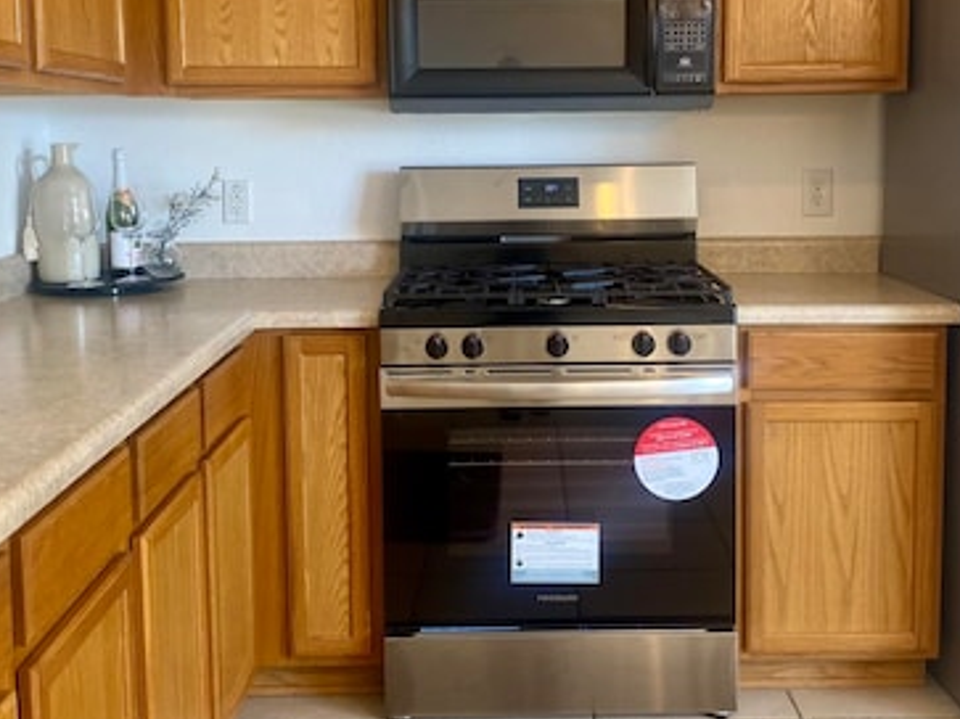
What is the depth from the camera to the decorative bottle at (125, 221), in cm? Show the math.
Edges: (121, 148), (120, 278)
Physical size across the line of sight: about 32.2 cm
Apparent size = sqrt((121 - 120)^2 + (278 - 148)^2) = 130 px
Focal length: about 1070 px
Distance = focal length * physical size / apparent size = 1070 * 32.2 / 130 = 265.0 cm
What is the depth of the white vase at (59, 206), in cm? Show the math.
Edges: (58, 142), (70, 287)
Physical size across the line of sight: about 34.8 cm
Apparent size = sqrt((70 - 58)^2 + (287 - 142)^2) = 145 px
Distance = focal length * physical size / apparent size = 1070 * 34.8 / 145 = 256.8 cm
